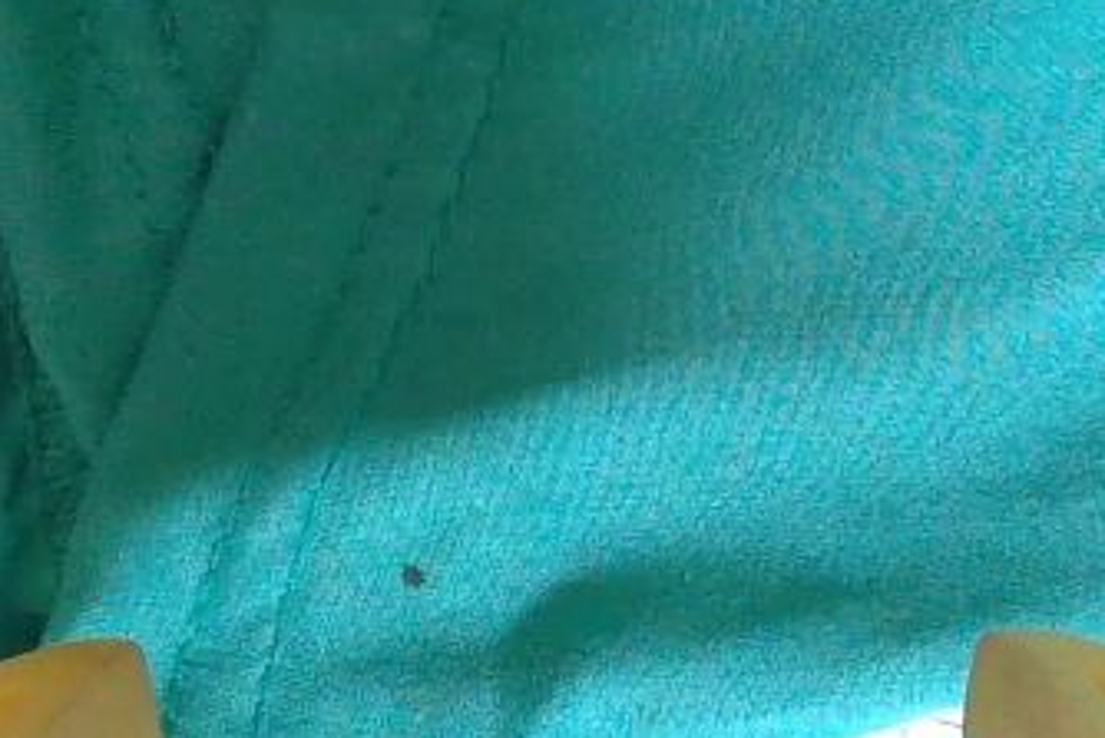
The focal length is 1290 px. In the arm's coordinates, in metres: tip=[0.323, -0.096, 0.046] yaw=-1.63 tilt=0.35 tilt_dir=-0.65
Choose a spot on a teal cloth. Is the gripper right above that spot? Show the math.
Teal cloth: at (712, 74)
Spot straight below the gripper: (505, 562)
Error right in the image: about 0.019 m
Error up in the image: about 0.044 m
Image right, in the arm's axes = (cos(yaw), sin(yaw)) = (cos(-1.63), sin(-1.63)) = (-0.059, -0.998)
Image up, in the arm's axes = (-sin(yaw), cos(yaw)) = (0.998, -0.059)
Move = error right * image right + error up * image up = 0.019 * (-0.059, -0.998) + 0.044 * (0.998, -0.059) = (0.043, -0.022) m
Target = tip + move = (0.323, -0.096) + (0.043, -0.022) = (0.366, -0.118) m
Distance to move = sqrt(0.043^2 + (-0.022)^2) = 0.048 m
Lined up (within 0.02 m)? 0.048 >= 0.02, so no
